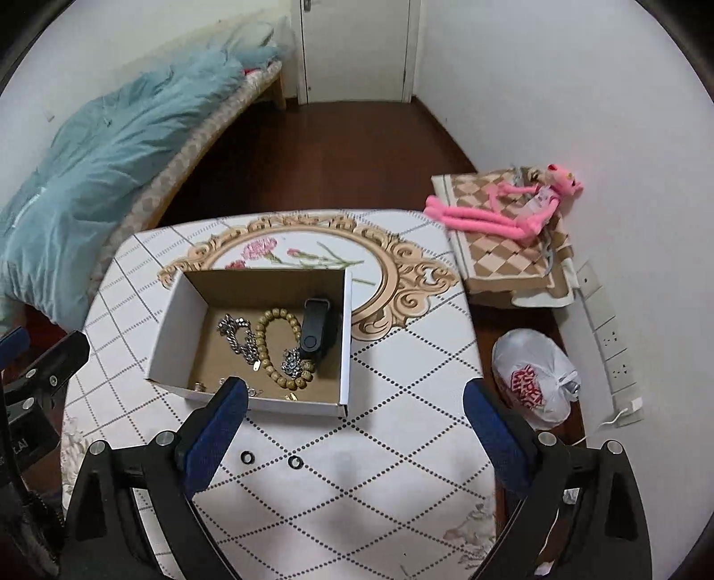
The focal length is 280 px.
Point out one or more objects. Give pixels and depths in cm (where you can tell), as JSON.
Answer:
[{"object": "open cardboard box", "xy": [344, 339], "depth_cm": 20.6}, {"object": "chequered cushion", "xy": [500, 259], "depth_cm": 63.4}, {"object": "wooden bead bracelet", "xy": [268, 333]}, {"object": "silver chain", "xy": [239, 337]}, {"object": "worktop", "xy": [402, 446], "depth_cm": 22.6}, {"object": "pink plush toy", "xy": [513, 210], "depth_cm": 72.6}]

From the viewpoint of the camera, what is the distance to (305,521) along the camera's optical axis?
7.34 inches

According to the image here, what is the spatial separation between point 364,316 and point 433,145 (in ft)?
5.015

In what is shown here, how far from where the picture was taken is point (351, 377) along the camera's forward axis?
262 millimetres

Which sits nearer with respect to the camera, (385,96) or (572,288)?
(572,288)

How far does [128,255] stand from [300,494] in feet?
1.485

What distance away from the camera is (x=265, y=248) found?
0.349 m

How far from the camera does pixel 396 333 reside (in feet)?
0.939

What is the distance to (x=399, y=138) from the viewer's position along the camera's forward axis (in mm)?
1425

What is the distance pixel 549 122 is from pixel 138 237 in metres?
1.103

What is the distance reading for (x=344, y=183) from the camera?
3.788ft

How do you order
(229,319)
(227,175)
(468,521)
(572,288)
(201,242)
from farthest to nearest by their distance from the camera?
(227,175) → (572,288) → (201,242) → (229,319) → (468,521)

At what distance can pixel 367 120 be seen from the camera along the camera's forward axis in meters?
1.573

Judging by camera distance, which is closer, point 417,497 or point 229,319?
point 417,497

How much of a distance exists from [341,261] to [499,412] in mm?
280

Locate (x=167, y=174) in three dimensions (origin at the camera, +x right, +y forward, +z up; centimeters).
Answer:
(-46.8, 51.5, 32.4)

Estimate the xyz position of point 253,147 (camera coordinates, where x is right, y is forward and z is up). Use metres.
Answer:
(-0.603, 1.374, 0.929)

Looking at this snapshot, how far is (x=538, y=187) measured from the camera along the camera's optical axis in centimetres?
60.9
